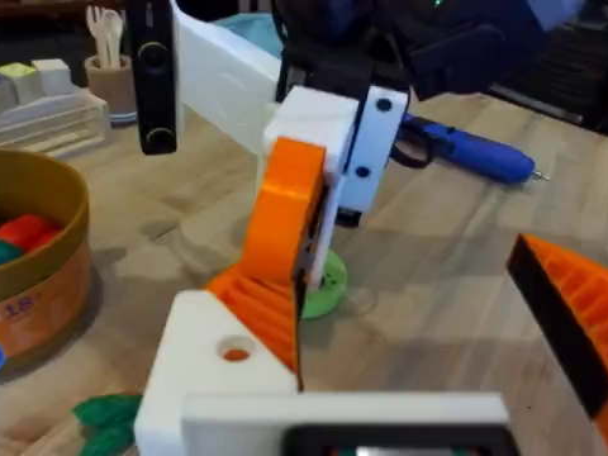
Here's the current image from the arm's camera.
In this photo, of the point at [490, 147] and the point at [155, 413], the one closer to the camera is the point at [155, 413].
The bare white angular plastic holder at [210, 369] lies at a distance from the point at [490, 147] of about 23.1 inches.
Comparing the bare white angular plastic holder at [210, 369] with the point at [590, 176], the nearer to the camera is the bare white angular plastic holder at [210, 369].
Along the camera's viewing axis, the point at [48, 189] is 13.1 inches out.
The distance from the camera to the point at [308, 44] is 9.5 inches.
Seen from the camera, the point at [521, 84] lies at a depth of 62.9 inches.
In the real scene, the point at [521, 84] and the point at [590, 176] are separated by 41.3 inches, point to point.
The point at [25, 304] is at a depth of 10.2 inches.
